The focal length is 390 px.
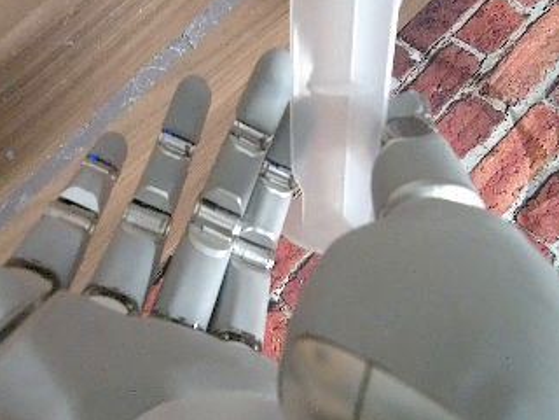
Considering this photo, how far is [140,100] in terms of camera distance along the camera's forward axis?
29.8cm

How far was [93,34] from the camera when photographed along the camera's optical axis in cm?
23.4

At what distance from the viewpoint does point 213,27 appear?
0.310 metres

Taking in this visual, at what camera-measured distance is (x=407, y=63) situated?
0.601 metres

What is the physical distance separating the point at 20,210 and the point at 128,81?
0.399 ft

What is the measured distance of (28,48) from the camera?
207 millimetres

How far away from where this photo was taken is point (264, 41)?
1.227ft

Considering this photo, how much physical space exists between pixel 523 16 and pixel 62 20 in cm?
62.5

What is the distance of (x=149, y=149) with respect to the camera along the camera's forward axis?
1.117 ft

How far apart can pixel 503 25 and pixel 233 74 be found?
44.1cm

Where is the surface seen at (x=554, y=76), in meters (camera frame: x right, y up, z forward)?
(0.356, 0.162, 0.574)

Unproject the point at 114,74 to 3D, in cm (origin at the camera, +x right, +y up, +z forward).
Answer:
(-11.7, 8.8, 26.3)

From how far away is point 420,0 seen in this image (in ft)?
1.947

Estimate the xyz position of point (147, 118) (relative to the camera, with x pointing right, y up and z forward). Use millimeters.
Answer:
(-112, 71, 315)

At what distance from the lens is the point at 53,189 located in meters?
0.283
